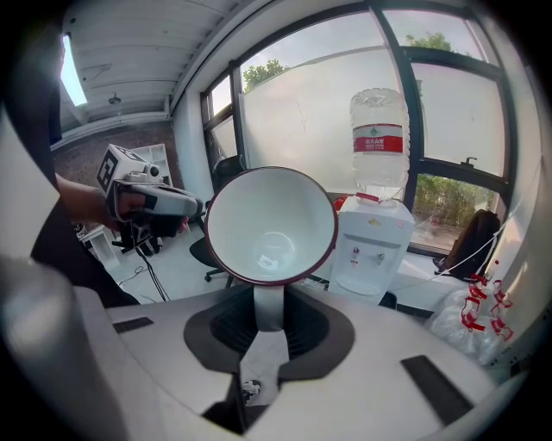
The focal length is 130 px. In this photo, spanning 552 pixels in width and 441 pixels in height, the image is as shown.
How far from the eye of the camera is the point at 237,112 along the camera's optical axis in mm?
1345

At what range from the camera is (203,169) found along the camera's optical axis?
2.111 meters

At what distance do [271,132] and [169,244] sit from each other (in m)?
2.579

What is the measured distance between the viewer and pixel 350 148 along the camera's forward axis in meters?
0.891

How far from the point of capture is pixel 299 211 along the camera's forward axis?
10.3 centimetres

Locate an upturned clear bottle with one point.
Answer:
(378, 141)

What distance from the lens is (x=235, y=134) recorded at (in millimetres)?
1471

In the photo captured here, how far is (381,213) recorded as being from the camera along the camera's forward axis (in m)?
0.421

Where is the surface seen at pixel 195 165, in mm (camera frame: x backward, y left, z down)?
(-1978, 1416, -916)

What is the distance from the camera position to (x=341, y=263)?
59.8cm

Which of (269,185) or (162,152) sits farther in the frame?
(162,152)

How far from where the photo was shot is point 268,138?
1.338 m

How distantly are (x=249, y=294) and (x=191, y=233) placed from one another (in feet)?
9.438

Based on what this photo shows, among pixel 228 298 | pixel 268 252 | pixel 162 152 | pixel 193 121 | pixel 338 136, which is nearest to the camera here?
pixel 228 298

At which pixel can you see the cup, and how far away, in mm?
[271, 226], 106 mm

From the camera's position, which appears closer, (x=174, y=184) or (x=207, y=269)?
(x=207, y=269)

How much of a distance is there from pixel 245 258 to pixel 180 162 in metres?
3.394

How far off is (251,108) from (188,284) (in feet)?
7.194

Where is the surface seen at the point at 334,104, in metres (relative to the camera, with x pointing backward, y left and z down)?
(-0.819, -0.480, -0.939)
